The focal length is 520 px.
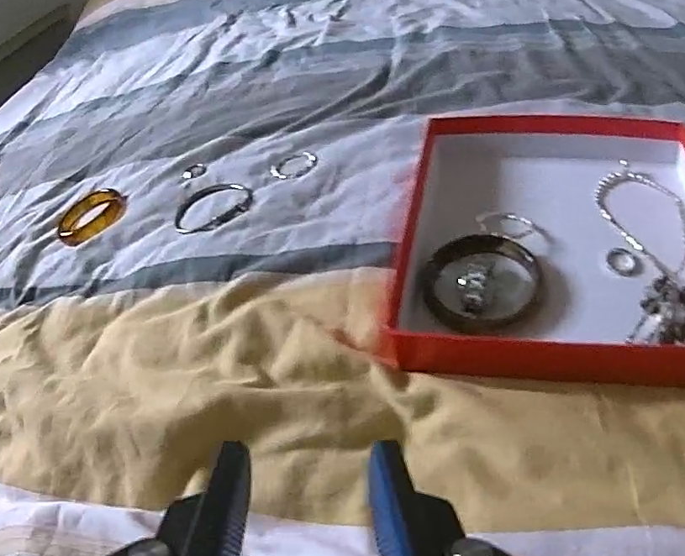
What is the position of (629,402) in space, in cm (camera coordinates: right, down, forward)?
(14.7, 6.0, 22.8)

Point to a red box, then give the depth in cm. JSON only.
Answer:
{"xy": [569, 356], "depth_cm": 23.5}

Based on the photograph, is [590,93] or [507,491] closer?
[507,491]

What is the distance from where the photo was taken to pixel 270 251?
0.373 metres

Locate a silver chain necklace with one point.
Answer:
[644, 192]

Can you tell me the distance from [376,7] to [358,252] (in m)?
0.632

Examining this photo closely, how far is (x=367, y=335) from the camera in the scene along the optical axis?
29.8cm

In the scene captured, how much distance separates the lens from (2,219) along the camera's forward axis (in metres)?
0.536

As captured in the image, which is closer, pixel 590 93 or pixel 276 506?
pixel 276 506

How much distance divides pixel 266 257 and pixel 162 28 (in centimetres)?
95.9

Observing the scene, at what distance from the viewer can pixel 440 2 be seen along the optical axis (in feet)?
2.475

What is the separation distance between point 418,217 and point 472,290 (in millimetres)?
62

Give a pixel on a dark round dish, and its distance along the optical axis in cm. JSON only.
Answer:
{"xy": [485, 283], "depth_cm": 31.1}

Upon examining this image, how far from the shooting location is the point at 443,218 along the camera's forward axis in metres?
0.358

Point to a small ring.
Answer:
[621,260]

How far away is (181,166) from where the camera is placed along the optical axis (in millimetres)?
498

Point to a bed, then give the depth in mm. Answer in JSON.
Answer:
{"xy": [232, 392], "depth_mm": 274}

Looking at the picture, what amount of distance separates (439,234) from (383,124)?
0.561 ft

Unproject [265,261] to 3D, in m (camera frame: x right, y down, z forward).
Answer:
(-0.055, -0.012, 0.365)

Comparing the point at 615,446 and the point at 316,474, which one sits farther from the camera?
the point at 316,474

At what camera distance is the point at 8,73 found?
1.612m

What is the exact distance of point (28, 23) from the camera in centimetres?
167.8
